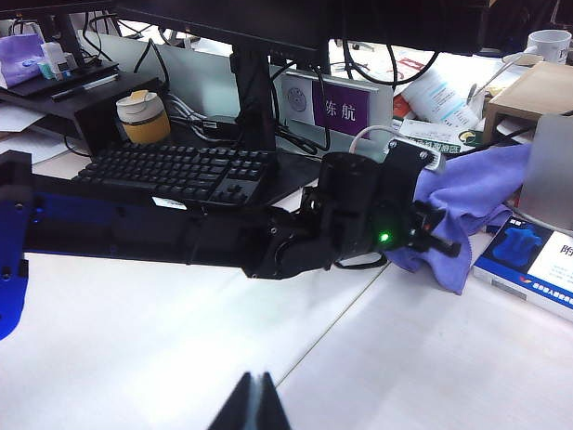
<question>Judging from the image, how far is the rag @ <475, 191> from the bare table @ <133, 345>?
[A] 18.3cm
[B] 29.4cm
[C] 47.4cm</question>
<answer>C</answer>
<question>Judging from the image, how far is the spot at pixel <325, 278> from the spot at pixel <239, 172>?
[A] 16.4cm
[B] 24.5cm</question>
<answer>B</answer>
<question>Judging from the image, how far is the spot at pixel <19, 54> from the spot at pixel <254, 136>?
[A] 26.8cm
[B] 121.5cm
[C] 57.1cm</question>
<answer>C</answer>
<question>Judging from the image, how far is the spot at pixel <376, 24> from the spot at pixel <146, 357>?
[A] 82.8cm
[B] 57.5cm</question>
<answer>B</answer>
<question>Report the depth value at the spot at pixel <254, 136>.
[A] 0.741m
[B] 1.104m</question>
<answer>A</answer>
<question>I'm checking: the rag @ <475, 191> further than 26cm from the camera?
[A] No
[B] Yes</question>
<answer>B</answer>
